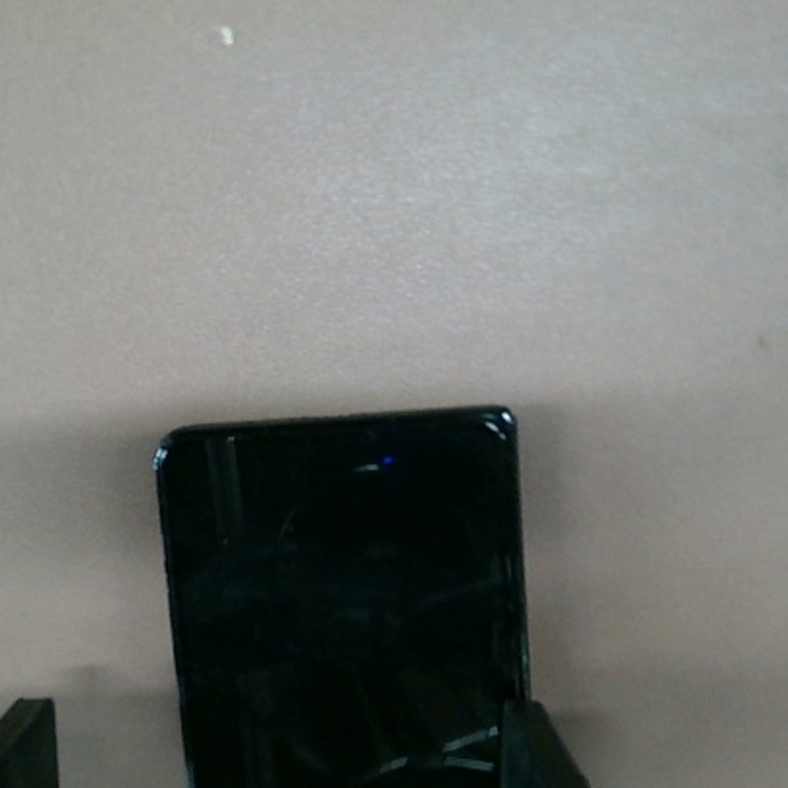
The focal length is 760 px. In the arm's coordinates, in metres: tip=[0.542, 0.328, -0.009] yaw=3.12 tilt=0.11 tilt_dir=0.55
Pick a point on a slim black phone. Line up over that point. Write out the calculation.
Slim black phone: pixel (346, 549)
Spot straight below the gripper: (280, 717)
Offset right in the picture: about 0.016 m
Offset up in the picture: about 0.041 m
Picture right, in the arm's axes = (cos(yaw), sin(yaw)) = (cos(3.12), sin(3.12)) = (-1.000, 0.022)
Picture up, in the arm's axes = (-sin(yaw), cos(yaw)) = (-0.022, -1.000)
Move = offset right * picture right + offset up * picture up = 0.016 * (-1.000, 0.022) + 0.041 * (-0.022, -1.000) = (-0.017, -0.041) m
New position = tip + move = (0.542, 0.328) + (-0.017, -0.041) = (0.525, 0.287) m
Distance to move = sqrt((-0.017)^2 + (-0.041)^2) = 0.044 m
Lined up before the move (within 0.02 m)? 0.044 >= 0.02, so no
